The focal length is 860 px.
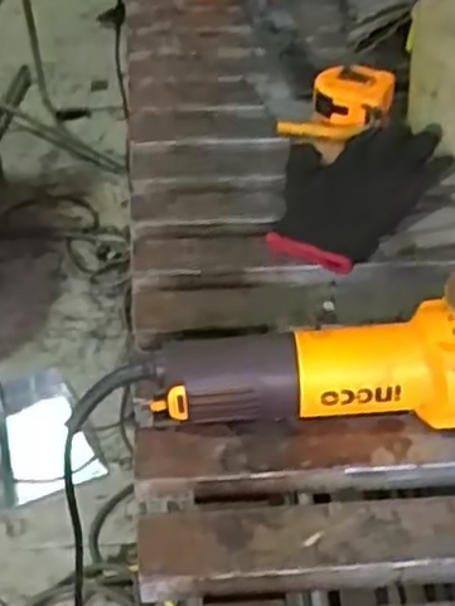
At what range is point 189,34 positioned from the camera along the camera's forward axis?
3.577 feet

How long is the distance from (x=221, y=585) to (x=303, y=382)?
5.49 inches

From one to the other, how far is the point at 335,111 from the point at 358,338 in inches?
16.29

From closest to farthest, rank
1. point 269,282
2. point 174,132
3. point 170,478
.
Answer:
1. point 170,478
2. point 269,282
3. point 174,132

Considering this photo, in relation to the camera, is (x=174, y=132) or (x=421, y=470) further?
(x=174, y=132)

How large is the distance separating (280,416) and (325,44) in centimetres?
67.7

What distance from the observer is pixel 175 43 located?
1.095 metres

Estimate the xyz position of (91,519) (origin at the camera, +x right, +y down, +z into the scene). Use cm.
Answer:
(-25.7, 40.7, 158.6)

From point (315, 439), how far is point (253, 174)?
0.357 m

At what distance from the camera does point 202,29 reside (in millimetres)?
1104

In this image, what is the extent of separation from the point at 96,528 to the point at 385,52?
97.5 cm

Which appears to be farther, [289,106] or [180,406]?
[289,106]

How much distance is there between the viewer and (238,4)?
1.193 meters

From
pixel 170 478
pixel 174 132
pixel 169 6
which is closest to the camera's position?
pixel 170 478

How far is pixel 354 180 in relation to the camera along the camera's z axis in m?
0.815

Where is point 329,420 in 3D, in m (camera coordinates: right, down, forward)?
(0.069, 0.080, 0.579)

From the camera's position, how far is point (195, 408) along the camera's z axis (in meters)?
0.559

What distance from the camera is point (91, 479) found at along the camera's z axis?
1.670 meters

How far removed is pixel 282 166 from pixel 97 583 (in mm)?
926

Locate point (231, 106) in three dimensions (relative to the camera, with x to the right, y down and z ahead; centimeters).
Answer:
(0.4, -21.2, 97.7)

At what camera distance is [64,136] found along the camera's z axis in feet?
9.016

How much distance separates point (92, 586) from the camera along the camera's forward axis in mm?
1472

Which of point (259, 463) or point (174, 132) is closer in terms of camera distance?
point (259, 463)
